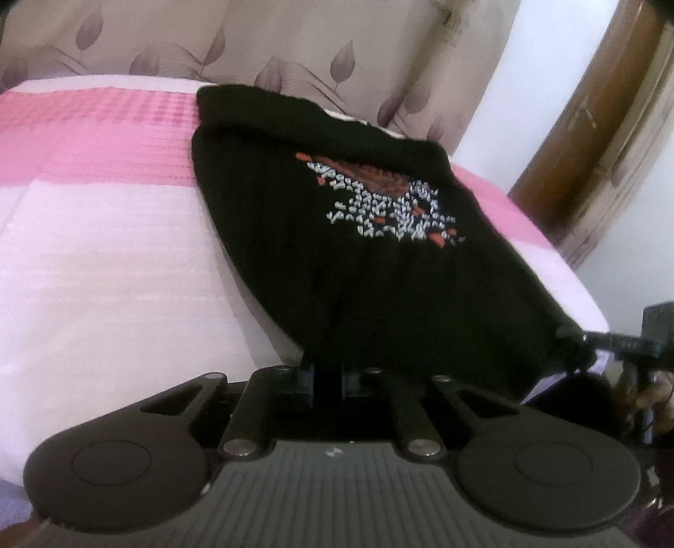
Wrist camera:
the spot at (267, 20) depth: 416 millimetres
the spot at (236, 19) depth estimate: 394 millimetres
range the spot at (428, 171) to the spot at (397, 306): 335 millimetres
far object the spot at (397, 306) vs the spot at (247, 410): the spot at (397, 306)
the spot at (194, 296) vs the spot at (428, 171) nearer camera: the spot at (194, 296)
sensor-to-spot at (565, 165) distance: 1028 millimetres
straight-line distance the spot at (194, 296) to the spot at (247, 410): 132 millimetres
